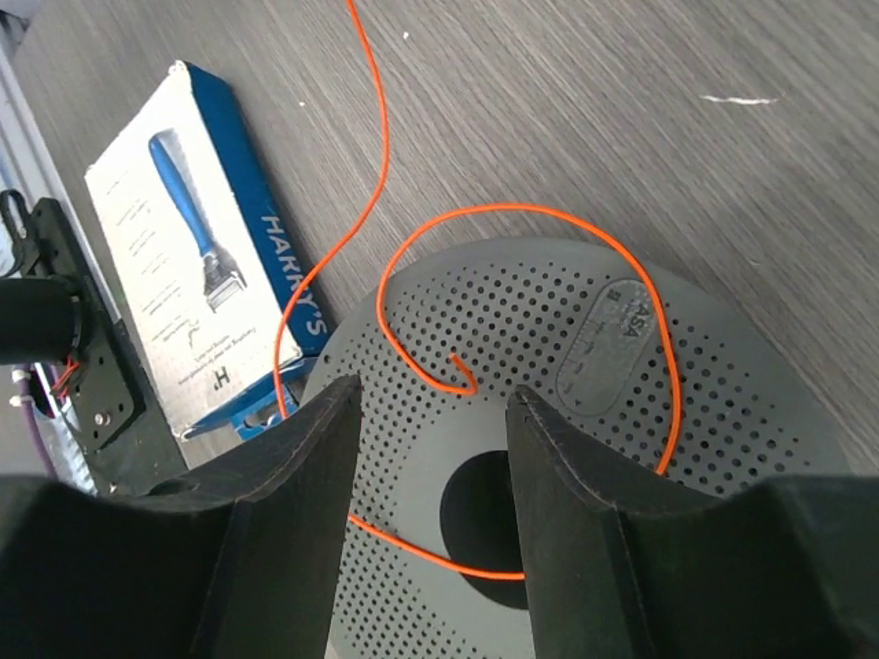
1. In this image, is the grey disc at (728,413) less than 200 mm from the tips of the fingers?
Yes.
